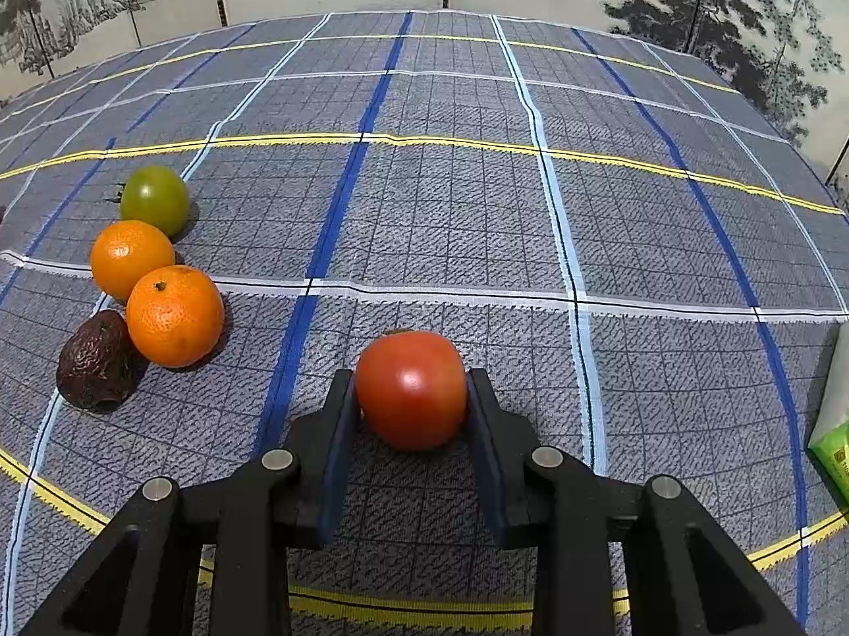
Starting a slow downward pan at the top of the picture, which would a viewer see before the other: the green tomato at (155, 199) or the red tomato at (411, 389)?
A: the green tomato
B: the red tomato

A

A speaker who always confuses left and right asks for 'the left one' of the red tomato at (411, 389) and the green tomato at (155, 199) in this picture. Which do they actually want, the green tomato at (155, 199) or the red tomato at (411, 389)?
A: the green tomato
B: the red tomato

B

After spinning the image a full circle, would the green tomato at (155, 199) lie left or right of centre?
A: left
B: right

A

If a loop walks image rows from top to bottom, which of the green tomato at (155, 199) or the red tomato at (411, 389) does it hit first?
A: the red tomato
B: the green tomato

B

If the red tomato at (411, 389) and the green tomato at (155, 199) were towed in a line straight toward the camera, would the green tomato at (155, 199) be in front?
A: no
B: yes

A

